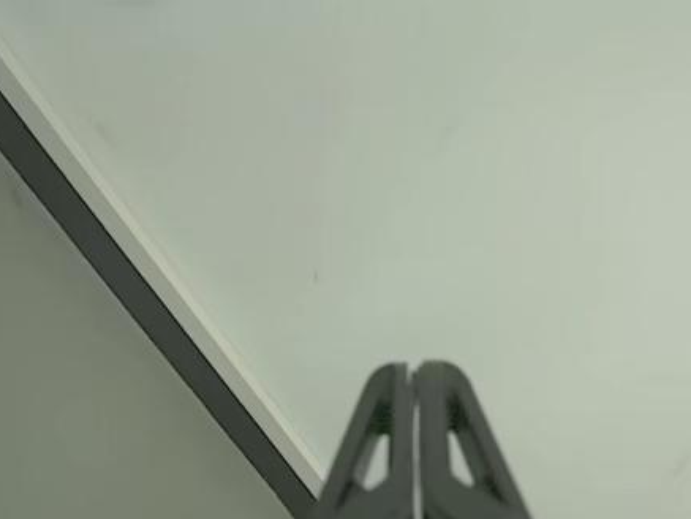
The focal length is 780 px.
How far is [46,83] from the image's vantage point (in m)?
0.677

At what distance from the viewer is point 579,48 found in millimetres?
582

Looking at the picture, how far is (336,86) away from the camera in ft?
2.073

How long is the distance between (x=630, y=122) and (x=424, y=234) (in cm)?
19.3

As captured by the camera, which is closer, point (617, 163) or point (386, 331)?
point (617, 163)

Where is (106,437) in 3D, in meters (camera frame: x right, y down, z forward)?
(-0.215, 0.162, 0.696)

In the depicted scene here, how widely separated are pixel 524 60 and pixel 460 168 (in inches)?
3.94

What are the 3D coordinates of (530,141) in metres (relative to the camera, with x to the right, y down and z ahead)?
(0.150, -0.095, 0.623)

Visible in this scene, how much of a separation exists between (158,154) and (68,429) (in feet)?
0.820

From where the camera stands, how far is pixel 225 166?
26.92 inches

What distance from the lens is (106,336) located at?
2.452ft

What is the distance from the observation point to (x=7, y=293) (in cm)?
66.7

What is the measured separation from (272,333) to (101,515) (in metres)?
0.228

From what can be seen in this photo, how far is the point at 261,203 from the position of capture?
0.696m

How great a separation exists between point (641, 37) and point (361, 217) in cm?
26.7

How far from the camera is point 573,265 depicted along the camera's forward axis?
26.29 inches

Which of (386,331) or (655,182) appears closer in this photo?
(655,182)

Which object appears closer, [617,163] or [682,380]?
[617,163]

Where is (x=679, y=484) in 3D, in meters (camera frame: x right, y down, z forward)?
(0.348, 0.235, 0.762)

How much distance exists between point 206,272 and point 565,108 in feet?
1.179

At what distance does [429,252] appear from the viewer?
2.257 feet
